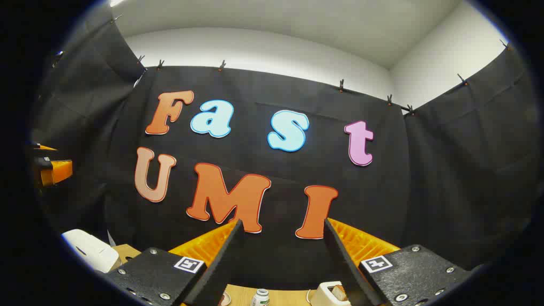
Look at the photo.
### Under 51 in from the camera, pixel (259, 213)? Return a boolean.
true

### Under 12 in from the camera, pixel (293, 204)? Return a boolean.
false

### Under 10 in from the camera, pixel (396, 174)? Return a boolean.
false

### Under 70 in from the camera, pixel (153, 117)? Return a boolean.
true

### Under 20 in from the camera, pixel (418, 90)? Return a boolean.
false

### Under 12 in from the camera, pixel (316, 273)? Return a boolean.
false

